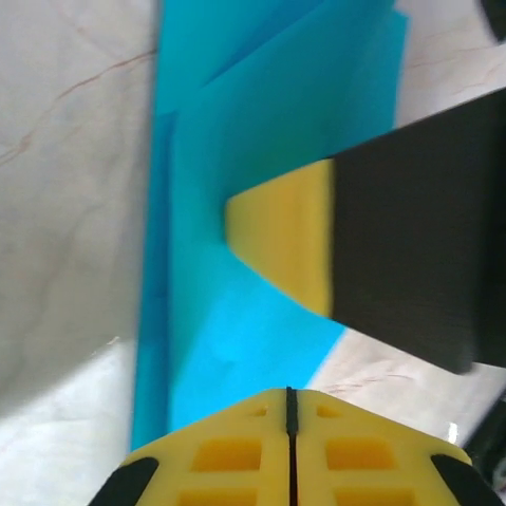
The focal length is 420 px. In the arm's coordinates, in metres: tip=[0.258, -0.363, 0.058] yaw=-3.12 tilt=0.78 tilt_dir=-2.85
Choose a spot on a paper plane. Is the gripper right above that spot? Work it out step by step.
Paper plane: at (263, 136)
Going straight down, the gripper lands at: (196, 349)
Error right in the image: about 0.025 m
Error up in the image: about 0.059 m
Image right, in the arm's axes = (cos(yaw), sin(yaw)) = (cos(-3.12), sin(-3.12)) = (-1.000, -0.022)
Image up, in the arm's axes = (-sin(yaw), cos(yaw)) = (0.022, -1.000)
Move = error right * image right + error up * image up = 0.025 * (-1.000, -0.022) + 0.059 * (0.022, -1.000) = (-0.024, -0.060) m
Goal = tip + move = (0.258, -0.363) + (-0.024, -0.060) = (0.234, -0.423) m
Length of the move = sqrt((-0.024)^2 + (-0.060)^2) = 0.065 m
Lined up (within 0.02 m)? 0.065 >= 0.02, so no
